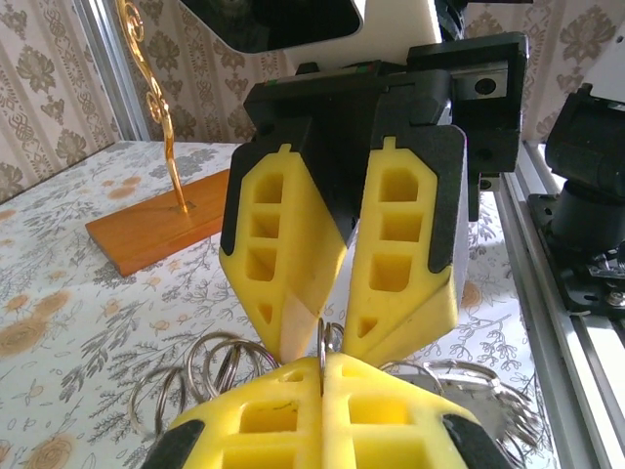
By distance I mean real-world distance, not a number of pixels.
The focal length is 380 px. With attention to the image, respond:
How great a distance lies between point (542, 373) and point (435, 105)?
258mm

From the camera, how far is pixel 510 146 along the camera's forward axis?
124 millimetres

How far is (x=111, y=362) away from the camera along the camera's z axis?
30.9cm

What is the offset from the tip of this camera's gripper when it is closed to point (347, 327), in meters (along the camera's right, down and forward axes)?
(0.006, -0.010, 0.006)

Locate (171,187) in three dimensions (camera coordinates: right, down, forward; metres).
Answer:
(-0.221, -0.074, 0.581)

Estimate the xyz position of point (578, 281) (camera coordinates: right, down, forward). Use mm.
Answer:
(234, 42, 335)

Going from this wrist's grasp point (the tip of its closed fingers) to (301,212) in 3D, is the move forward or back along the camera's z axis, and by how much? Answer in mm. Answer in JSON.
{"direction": "forward", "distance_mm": 24}

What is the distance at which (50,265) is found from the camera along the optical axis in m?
0.43

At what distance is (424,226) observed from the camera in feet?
0.32

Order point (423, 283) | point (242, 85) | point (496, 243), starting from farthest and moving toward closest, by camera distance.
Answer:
point (242, 85) > point (496, 243) > point (423, 283)

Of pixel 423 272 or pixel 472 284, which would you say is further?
pixel 472 284

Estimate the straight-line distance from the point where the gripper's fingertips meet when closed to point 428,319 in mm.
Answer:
31

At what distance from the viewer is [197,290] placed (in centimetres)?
37.7

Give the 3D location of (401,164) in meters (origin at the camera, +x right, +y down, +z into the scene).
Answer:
(0.023, -0.019, 0.103)

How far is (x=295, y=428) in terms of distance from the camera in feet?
0.22

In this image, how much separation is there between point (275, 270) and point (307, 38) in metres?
0.07

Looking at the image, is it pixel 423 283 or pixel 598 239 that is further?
pixel 598 239

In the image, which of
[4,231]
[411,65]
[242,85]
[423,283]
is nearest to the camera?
[423,283]

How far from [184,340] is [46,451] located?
11.3 cm

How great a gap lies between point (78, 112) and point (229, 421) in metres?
0.81

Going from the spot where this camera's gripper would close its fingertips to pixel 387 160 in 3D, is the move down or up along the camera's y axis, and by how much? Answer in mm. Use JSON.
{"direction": "up", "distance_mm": 55}

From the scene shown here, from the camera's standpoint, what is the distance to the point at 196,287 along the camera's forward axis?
38.0 centimetres

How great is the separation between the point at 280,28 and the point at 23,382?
1.118 ft

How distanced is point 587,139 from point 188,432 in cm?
36.4

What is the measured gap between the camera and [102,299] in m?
0.38

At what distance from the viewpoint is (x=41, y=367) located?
0.31m

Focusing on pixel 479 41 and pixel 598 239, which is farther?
pixel 598 239
